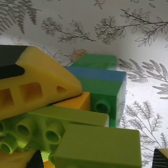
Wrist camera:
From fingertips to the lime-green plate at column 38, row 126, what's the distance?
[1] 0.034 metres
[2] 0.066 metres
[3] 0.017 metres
[1] 0.034 metres
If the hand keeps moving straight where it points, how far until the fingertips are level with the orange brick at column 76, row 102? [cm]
1.6 centimetres
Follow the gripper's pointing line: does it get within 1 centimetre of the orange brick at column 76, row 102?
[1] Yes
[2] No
[2] No
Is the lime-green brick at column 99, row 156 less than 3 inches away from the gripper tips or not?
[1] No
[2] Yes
[2] Yes
